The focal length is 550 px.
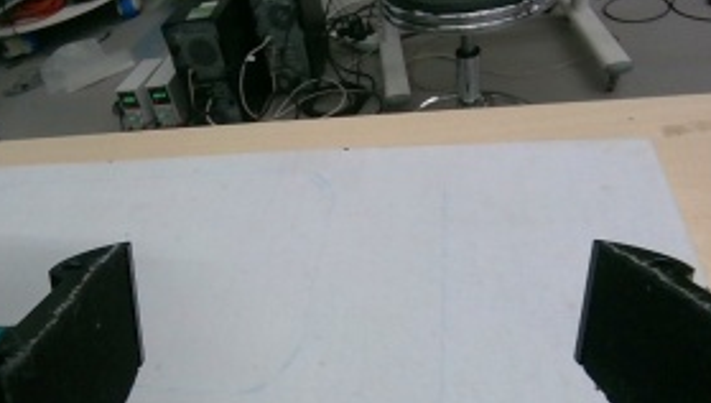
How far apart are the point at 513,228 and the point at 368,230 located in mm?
84

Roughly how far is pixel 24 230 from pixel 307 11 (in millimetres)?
1442

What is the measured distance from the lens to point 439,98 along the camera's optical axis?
1.59m

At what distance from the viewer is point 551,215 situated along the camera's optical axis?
1.095 ft

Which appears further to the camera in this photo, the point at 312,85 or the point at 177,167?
the point at 312,85

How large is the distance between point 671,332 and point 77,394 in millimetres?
83

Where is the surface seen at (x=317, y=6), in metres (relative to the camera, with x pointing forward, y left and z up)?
(1.788, 0.126, 0.611)

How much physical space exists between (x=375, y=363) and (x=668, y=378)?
0.657ft

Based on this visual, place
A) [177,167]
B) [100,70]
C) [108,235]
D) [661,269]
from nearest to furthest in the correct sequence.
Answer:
[661,269], [108,235], [177,167], [100,70]

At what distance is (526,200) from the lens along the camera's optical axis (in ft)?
1.14

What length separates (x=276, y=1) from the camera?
162.6 centimetres

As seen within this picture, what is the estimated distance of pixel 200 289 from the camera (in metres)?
0.32

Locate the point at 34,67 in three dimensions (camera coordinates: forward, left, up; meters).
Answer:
(2.397, 1.446, 0.605)

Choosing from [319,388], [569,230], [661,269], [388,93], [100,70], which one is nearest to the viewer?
[661,269]

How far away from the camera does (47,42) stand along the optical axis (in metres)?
2.64

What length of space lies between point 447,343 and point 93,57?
97.96 inches

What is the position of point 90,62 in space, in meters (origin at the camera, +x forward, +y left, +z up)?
(2.307, 1.136, 0.595)

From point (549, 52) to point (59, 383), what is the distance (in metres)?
1.85

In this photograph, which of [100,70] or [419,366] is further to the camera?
[100,70]

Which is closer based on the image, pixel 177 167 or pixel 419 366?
pixel 419 366

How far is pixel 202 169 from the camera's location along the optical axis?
411 millimetres

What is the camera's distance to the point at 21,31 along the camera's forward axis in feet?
8.23

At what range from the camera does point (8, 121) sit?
203.9 cm
